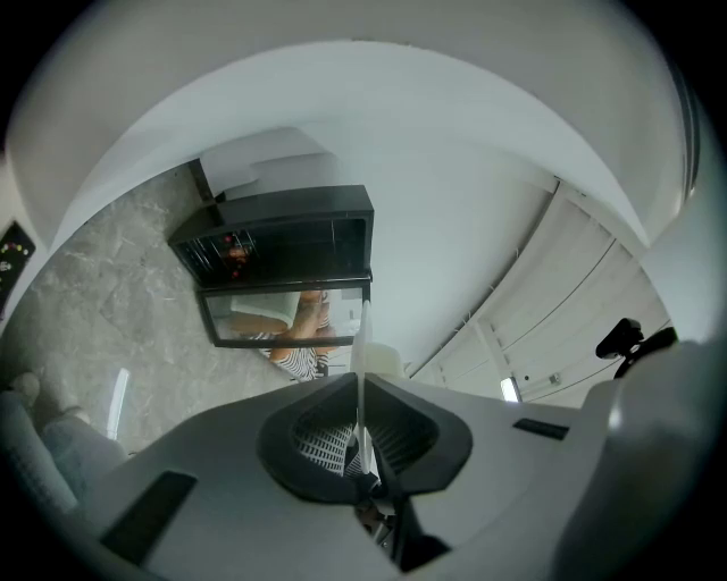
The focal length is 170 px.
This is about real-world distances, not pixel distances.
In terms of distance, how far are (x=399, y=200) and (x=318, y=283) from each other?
753mm

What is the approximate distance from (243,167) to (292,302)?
87.2 centimetres

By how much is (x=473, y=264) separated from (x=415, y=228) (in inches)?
31.67

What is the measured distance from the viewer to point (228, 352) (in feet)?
3.50

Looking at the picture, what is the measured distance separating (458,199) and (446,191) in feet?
0.38

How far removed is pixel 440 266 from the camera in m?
1.52

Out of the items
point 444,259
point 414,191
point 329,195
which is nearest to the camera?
point 329,195

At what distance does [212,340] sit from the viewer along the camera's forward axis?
0.88 metres

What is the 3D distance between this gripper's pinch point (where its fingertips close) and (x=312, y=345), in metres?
0.93

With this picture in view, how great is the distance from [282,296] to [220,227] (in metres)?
0.52

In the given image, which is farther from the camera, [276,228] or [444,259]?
[444,259]

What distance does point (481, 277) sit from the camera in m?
1.69

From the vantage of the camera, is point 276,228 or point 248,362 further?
point 248,362

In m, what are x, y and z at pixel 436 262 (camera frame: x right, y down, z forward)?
(0.669, -0.255, 1.483)

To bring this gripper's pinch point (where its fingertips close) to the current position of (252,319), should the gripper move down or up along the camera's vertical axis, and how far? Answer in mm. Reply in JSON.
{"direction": "down", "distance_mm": 120}

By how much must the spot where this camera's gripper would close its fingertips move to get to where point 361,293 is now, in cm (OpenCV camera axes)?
(-1.6, -3.8, 78.6)

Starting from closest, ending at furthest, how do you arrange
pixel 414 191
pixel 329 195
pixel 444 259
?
pixel 329 195 → pixel 414 191 → pixel 444 259

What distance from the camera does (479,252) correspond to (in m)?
1.42

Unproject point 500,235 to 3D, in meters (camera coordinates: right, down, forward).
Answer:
(1.247, -0.503, 1.280)

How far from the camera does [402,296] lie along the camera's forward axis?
5.930ft

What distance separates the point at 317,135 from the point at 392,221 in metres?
0.72

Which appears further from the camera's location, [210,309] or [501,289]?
[501,289]

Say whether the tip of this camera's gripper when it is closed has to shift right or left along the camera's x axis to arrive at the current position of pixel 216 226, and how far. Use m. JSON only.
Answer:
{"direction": "left", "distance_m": 0.647}

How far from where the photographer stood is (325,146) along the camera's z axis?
76.0 centimetres

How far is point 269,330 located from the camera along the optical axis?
94.4cm

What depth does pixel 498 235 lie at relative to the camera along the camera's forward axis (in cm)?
128.1

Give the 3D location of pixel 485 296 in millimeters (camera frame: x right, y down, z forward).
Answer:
(1614, 83, 1987)
